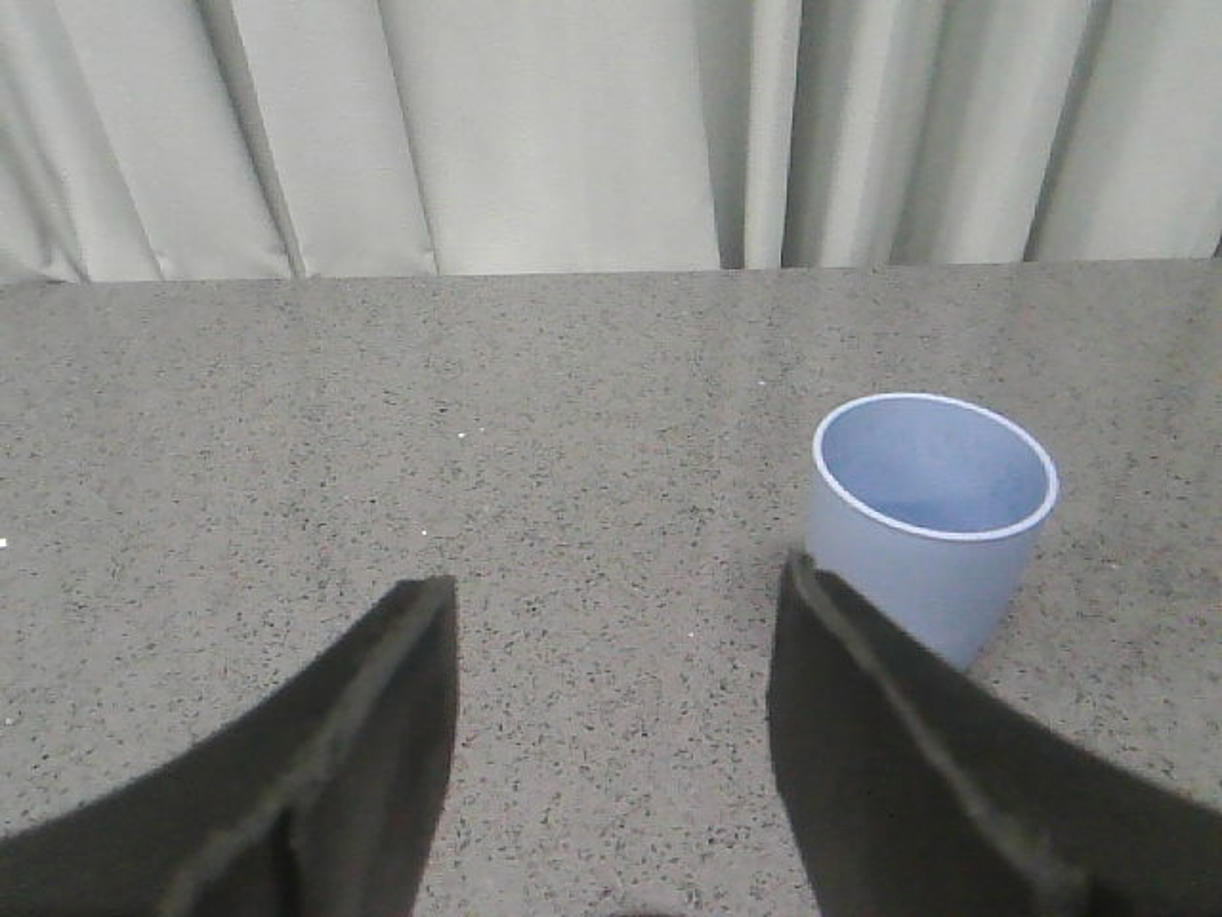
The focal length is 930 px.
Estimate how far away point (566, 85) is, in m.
0.571
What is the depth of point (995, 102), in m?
0.612
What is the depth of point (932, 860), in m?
0.075
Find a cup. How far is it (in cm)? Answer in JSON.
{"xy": [936, 491], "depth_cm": 36.4}
